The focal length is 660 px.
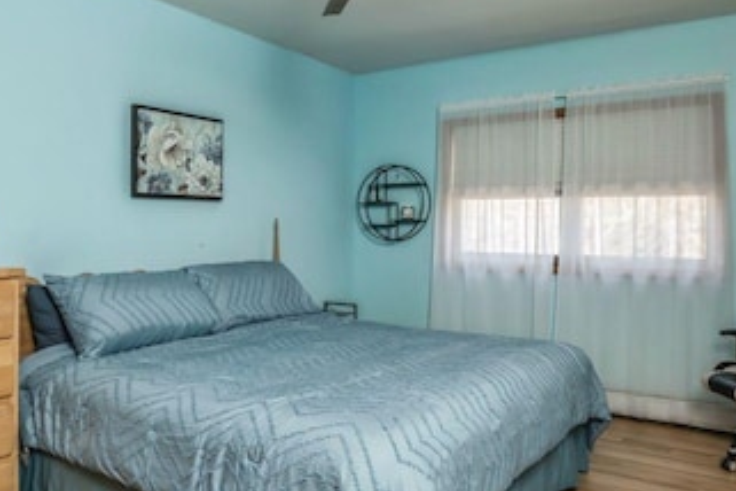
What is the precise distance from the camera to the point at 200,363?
2507mm

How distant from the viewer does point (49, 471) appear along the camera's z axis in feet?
7.92

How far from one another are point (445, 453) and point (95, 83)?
103 inches

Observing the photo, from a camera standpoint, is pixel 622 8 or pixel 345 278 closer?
pixel 622 8

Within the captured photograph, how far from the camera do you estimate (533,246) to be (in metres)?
4.49

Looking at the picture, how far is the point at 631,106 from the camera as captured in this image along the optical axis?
4.21 meters

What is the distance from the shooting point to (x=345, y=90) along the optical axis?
526cm

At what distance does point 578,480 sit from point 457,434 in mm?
1523

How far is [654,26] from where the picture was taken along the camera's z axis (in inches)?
164

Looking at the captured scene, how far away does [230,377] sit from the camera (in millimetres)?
2295

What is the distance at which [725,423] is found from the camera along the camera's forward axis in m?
3.89

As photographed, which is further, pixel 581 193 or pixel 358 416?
pixel 581 193

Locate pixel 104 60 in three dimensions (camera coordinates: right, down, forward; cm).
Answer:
(-136, -94, 338)

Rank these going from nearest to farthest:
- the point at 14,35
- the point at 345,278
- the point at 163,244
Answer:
the point at 14,35
the point at 163,244
the point at 345,278

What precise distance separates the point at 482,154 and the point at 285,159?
1.39m

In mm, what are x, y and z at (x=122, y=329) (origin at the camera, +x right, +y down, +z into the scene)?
(-1051, 362, 2735)

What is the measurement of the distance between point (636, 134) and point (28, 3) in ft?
11.3

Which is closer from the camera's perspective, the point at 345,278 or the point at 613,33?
the point at 613,33

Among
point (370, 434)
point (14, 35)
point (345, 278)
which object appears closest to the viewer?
point (370, 434)

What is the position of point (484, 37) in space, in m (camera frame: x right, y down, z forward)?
(0.75, -1.33, 4.38)

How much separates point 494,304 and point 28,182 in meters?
3.03

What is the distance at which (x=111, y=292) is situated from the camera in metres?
2.83

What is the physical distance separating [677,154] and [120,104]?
3.23 metres
